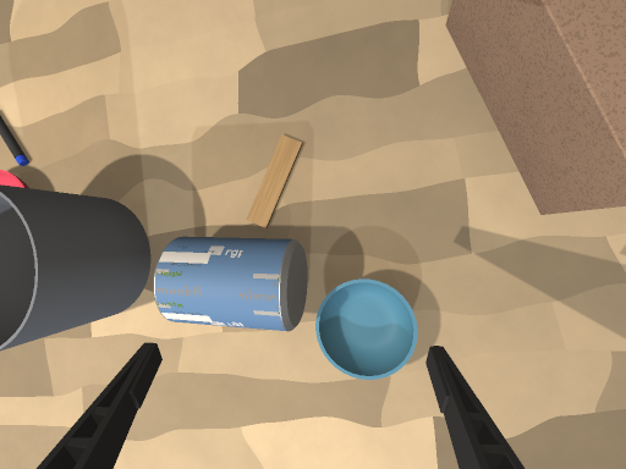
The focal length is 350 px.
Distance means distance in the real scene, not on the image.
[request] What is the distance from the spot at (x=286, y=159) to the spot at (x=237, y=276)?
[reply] 12.2 centimetres
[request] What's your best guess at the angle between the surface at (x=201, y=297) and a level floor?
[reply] 12 deg
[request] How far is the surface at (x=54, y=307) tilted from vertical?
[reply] 1 deg
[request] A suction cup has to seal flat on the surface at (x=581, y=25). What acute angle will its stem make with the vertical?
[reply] 0 deg
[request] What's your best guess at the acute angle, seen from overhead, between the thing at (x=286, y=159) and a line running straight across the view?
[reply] 66 deg
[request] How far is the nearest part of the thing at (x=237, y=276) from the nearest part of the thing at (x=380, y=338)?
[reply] 1.3 centimetres
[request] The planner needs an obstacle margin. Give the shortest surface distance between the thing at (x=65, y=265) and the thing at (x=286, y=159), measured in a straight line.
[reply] 11.0 centimetres
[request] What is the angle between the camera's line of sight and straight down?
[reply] 12 deg
